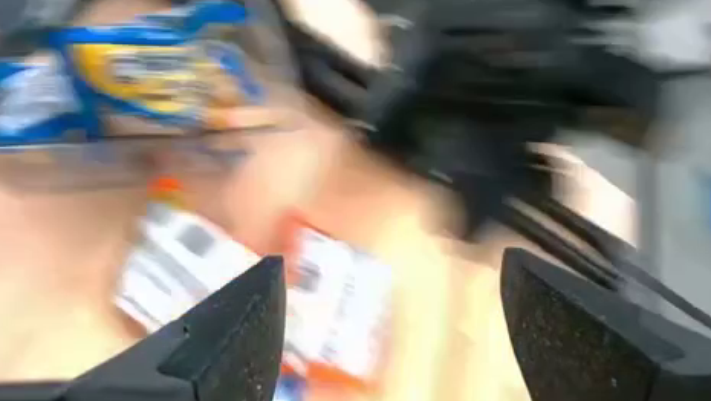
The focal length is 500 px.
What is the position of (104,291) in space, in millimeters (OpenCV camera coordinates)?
(-202, 73, 391)

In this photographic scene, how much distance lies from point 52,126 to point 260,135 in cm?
20.5

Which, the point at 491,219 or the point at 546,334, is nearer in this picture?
the point at 546,334

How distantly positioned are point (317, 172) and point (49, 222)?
0.842 ft

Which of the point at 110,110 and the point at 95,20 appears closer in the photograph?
the point at 110,110

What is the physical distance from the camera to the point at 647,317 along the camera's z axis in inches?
3.01

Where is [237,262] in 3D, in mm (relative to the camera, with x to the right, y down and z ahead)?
(-96, 50, 400)

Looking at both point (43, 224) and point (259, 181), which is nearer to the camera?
point (43, 224)

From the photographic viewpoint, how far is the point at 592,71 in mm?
278

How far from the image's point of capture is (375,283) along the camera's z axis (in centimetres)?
45.9

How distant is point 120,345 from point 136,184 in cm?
14.0

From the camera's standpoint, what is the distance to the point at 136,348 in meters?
0.065

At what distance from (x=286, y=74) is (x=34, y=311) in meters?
0.345

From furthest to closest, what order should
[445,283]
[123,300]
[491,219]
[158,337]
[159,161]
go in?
[445,283] > [159,161] > [123,300] > [491,219] > [158,337]

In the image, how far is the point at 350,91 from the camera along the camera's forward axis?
0.583 meters

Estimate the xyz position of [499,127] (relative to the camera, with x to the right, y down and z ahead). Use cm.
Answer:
(7.7, -3.9, 27.0)

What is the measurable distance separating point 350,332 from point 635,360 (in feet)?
1.264

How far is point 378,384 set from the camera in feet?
1.547

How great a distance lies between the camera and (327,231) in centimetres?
51.1

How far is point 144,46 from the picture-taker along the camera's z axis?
1.294 ft

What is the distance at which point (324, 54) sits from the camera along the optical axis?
586mm

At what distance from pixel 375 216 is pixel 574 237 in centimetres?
30.4

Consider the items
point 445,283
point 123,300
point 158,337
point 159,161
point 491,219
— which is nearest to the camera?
point 158,337
